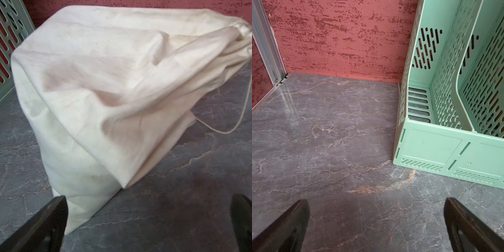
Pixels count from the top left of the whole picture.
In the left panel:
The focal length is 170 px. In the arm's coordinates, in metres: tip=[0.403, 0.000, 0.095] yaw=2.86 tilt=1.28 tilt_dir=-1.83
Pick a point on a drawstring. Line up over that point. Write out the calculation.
Drawstring: at (248, 94)
Going straight down, the gripper lands at: (152, 243)
Offset right in the image ≈ 0.150 m
Offset up in the image ≈ 0.173 m
Image right, in the arm's axes = (cos(yaw), sin(yaw)) = (cos(2.86), sin(2.86)) = (-0.961, 0.278)
Image up, in the arm's axes = (-sin(yaw), cos(yaw)) = (-0.278, -0.961)
Move = offset right * image right + offset up * image up = 0.150 * (-0.961, 0.278) + 0.173 * (-0.278, -0.961) = (-0.192, -0.125) m
New position = tip + move = (0.403, 0.000) + (-0.192, -0.125) = (0.211, -0.125) m
Distance to move = sqrt((-0.192)^2 + (-0.125)^2) = 0.229 m
Lined up to begin with (within 0.02 m)? 0.229 >= 0.02, so no
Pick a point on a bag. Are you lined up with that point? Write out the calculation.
Bag: at (116, 83)
Going straight down, the gripper lands at: (152, 243)
Offset right in the image ≈ -0.021 m
Offset up in the image ≈ 0.067 m
Image right, in the arm's axes = (cos(yaw), sin(yaw)) = (cos(2.86), sin(2.86)) = (-0.961, 0.278)
Image up, in the arm's axes = (-sin(yaw), cos(yaw)) = (-0.278, -0.961)
Move = offset right * image right + offset up * image up = -0.021 * (-0.961, 0.278) + 0.067 * (-0.278, -0.961) = (0.002, -0.070) m
New position = tip + move = (0.403, 0.000) + (0.002, -0.070) = (0.405, -0.070) m
Distance to move = sqrt(0.002^2 + (-0.070)^2) = 0.070 m
Lined up (within 0.02 m)? 0.070 >= 0.02, so no
